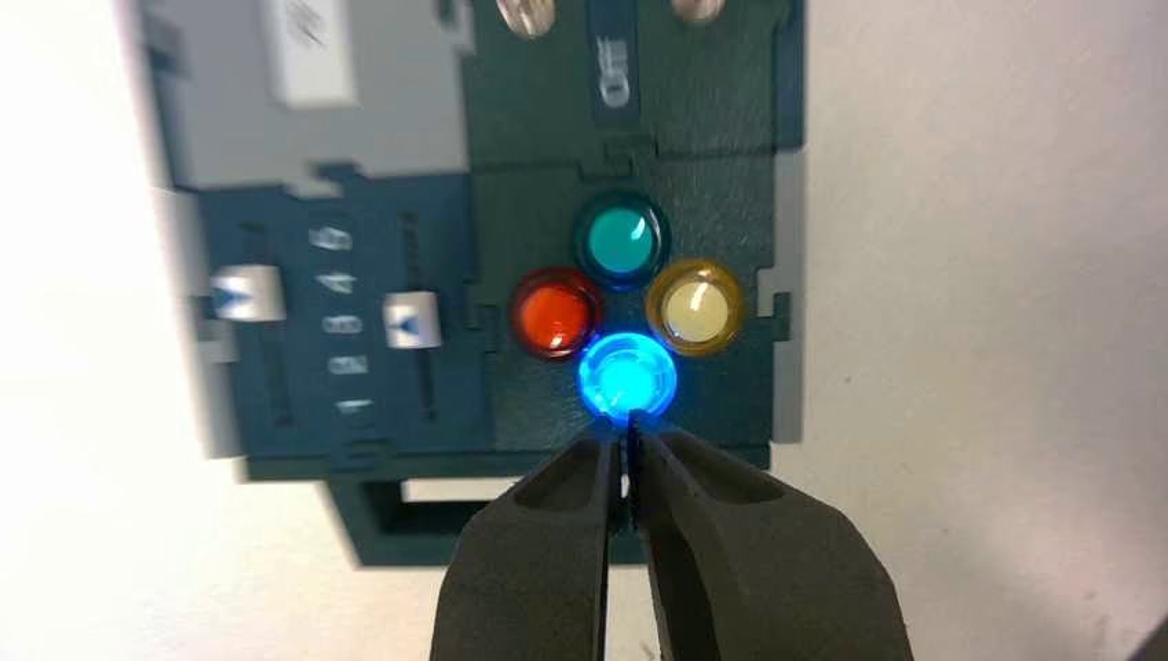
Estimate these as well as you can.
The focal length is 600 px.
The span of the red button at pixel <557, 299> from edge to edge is 3 centimetres.
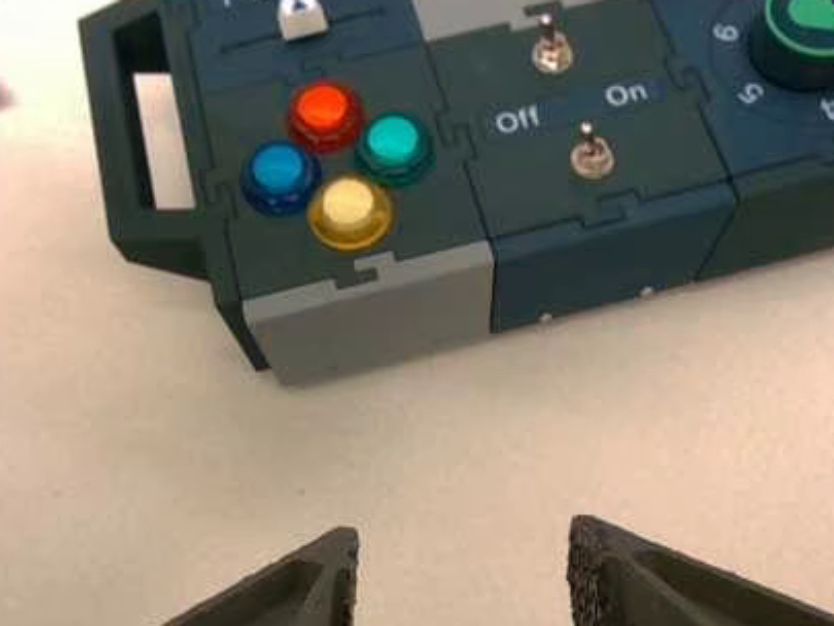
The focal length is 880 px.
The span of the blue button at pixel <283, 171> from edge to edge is 3 centimetres.
